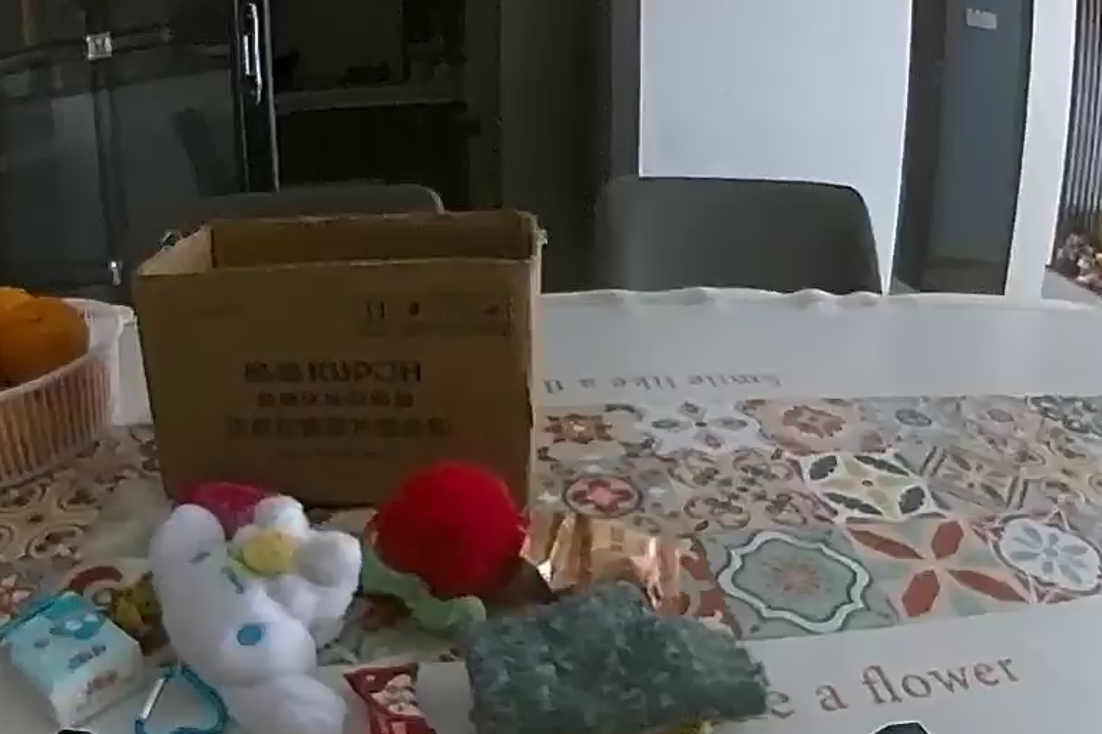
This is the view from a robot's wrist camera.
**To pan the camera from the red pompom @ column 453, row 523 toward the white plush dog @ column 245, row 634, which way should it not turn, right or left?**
Right.

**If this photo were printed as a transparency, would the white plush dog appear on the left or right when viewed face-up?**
Left.

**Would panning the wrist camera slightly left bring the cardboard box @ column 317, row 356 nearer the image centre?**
Yes.

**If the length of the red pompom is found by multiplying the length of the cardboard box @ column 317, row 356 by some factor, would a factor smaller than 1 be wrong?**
No.

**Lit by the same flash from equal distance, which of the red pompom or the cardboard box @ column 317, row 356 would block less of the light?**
The red pompom.

